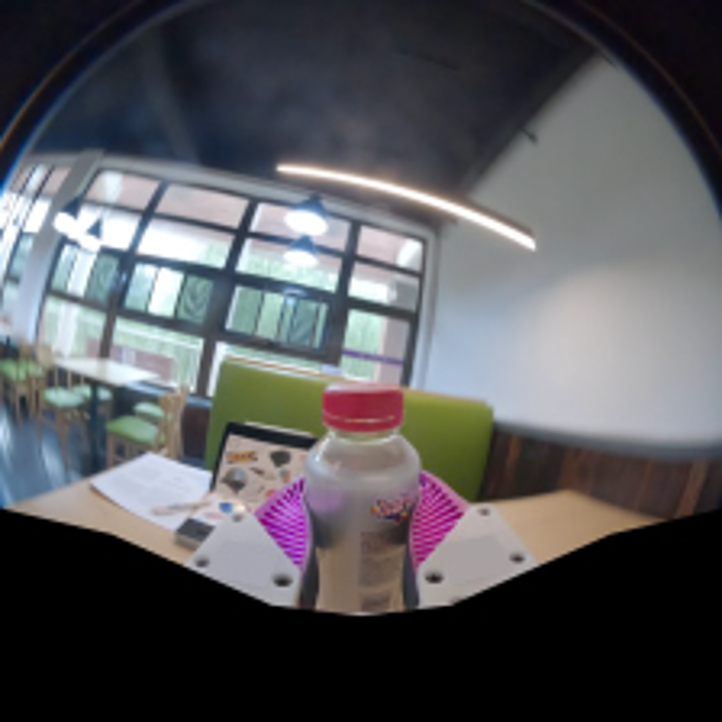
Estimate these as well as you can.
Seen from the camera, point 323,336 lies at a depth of 305 centimeters.
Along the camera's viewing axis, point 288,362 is 294 centimeters out.
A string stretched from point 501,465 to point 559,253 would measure 122 centimeters.
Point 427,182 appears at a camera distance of 273 centimeters.
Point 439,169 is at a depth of 248 centimeters.
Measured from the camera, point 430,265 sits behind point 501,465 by 205 centimeters.
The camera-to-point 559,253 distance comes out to 124 centimeters.
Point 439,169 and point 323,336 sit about 231 centimeters from each other.
